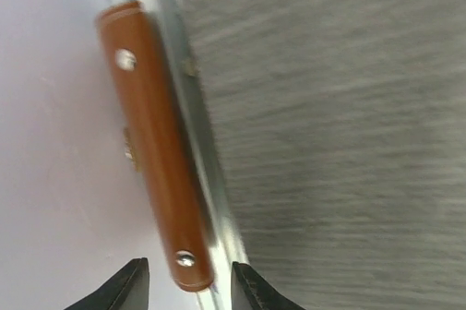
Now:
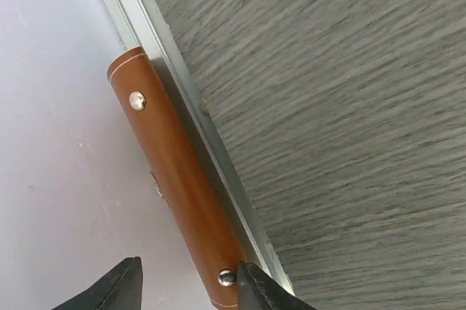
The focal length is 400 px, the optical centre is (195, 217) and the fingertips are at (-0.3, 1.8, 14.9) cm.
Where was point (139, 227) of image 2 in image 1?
[98, 181]
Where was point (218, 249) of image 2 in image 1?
[183, 227]
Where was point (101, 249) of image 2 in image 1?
[54, 199]
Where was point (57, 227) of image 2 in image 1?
[11, 170]
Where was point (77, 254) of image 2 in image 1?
[31, 202]
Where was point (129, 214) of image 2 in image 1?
[89, 166]
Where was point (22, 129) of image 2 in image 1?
out of view
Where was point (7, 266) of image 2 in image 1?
out of view
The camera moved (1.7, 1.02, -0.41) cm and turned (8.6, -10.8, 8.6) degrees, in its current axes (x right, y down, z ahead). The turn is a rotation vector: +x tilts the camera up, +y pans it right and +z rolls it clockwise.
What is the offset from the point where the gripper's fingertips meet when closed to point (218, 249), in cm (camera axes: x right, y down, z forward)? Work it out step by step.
In image 1: (183, 227)
Lens distortion: small
With the camera's turn undone = (183, 227) rotated by (-8.6, 10.8, -8.6) degrees = (266, 284)
Shift in x = 266 - 218 = 48 px
Pixels from centre = 266 - 195 = 71 px
Depth = (focal length * move right - pixels from centre * move ahead) / shift = (400 * 1.7 - 71 * (-0.41)) / 48 = (680 - (-29.11)) / 48 = 709.11 / 48 = 14.8 cm
Right of the camera = (x - centre x) * depth / focal length = (218 - 195) * 14.8 / 400 = 0.9 cm
Down from the camera = (y - centre y) * depth / focal length = (249 - 217) * 14.8 / 400 = 1.2 cm
From the fingertips = (right, down, depth) - fingertips = (0.9, 1.2, 14.8) - (-0.3, 1.8, 14.9) = (1.2, -0.6, -0.1) cm
If I closed now, would that point be between the fingertips? yes
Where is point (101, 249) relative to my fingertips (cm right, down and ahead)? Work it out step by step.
In image 1: (54, 199)
Lens distortion: small
With the camera's turn undone = (54, 199) rotated by (-8.6, 10.8, -8.6) degrees = (137, 274)
Shift in x = 137 - 101 = 36 px
Pixels from centre = 137 - 195 = -58 px
Depth = (focal length * move right - pixels from centre * move ahead) / shift = (400 * 1.7 - (-58) * (-0.41)) / 36 = (680 - 23.78) / 36 = 656.22 / 36 = 18.2 cm
Right of the camera = (x - centre x) * depth / focal length = (101 - 195) * 18.2 / 400 = -4.3 cm
Down from the camera = (y - centre y) * depth / focal length = (249 - 217) * 18.2 / 400 = 1.5 cm
From the fingertips = (right, down, depth) - fingertips = (-4.3, 1.5, 18.2) - (-0.3, 1.8, 14.9) = (-4.0, -0.3, 3.3) cm
If I closed now, would that point be between the fingertips? no
